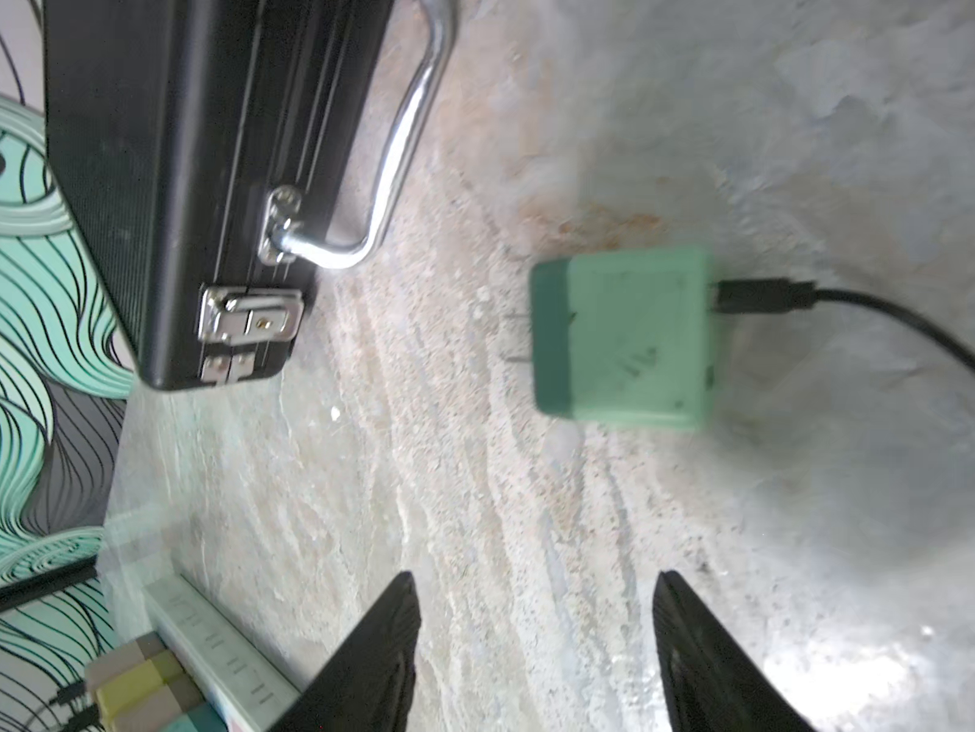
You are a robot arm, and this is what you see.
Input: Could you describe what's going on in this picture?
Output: A green plug-in charger with a black cable attached sits on a grey and beige stone-look surface, just beyond two dark gripper fingers. A black case with a metal handle and latch is at the upper left. Fabric with wavy black lines on mint green and grey runs along the left edge, with some coloured blocks near the bottom left corner.
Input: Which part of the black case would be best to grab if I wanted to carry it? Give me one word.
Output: Handle
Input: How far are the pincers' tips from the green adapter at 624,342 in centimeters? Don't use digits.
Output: Six centimetres
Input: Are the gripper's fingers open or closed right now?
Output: Open
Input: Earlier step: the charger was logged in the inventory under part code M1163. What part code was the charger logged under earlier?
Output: The charger was logged under part code M1163.
